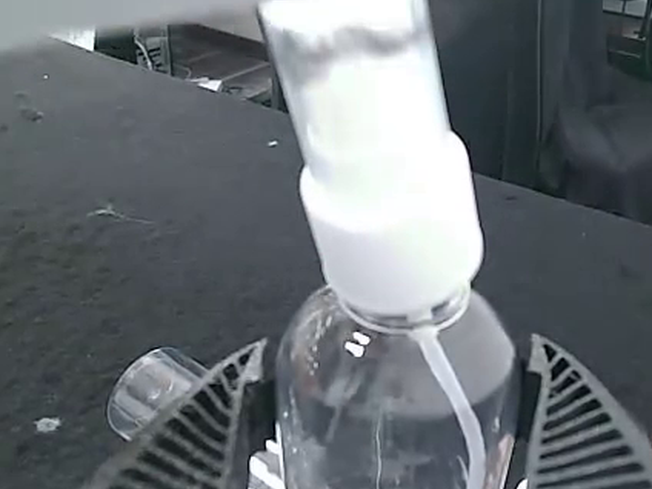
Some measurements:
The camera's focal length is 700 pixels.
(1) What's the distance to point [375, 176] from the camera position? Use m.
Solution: 0.090 m
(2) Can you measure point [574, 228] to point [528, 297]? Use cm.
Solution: 7.9 cm
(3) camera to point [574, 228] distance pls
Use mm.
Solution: 423 mm
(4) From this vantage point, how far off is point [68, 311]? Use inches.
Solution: 14.1 in
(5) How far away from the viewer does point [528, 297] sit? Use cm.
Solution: 37.0 cm
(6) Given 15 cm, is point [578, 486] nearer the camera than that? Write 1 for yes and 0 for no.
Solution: 1
